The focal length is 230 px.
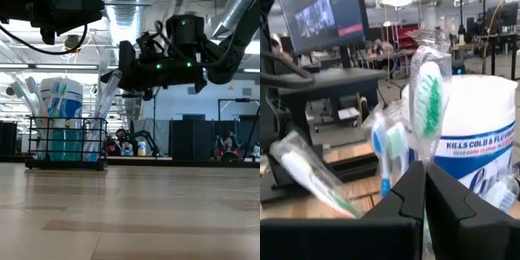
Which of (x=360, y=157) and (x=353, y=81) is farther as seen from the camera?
(x=353, y=81)

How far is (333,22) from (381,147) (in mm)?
762

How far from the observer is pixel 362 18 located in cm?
70.1

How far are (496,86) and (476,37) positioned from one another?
17.506ft

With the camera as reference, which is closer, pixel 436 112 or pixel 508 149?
pixel 436 112

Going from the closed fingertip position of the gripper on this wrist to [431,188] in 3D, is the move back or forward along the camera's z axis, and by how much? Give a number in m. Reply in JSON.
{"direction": "back", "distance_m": 0.024}

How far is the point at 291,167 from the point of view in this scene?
21.4cm

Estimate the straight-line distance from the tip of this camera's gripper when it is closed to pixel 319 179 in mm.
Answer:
143

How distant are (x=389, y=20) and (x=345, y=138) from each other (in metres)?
3.510

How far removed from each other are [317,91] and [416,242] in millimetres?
888

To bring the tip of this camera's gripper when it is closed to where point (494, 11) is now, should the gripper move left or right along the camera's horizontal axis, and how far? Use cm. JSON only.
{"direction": "right", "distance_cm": 188.1}

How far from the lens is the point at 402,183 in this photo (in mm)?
80

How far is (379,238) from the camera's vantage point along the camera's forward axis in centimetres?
3.5

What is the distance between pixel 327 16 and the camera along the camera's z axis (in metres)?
0.845

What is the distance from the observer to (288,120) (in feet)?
1.409

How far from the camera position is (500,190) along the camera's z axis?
215mm

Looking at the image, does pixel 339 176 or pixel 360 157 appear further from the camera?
pixel 360 157

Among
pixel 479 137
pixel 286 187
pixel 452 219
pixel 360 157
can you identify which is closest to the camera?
pixel 452 219

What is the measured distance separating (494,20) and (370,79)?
4182 millimetres

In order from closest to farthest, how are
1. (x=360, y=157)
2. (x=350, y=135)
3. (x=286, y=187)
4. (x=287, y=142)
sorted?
(x=287, y=142) < (x=286, y=187) < (x=360, y=157) < (x=350, y=135)

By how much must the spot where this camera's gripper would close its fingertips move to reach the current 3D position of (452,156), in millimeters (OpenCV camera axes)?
(38, 4, 90)

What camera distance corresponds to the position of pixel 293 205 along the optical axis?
0.434m

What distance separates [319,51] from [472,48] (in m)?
4.684

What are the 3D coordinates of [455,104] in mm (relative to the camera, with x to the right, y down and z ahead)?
(53, -21, 187)

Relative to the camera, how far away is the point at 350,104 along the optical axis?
3.707m

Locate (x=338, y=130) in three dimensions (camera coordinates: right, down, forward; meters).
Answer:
(-0.698, 0.015, 3.220)

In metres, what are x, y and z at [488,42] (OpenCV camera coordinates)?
(1.902, -1.692, 4.410)
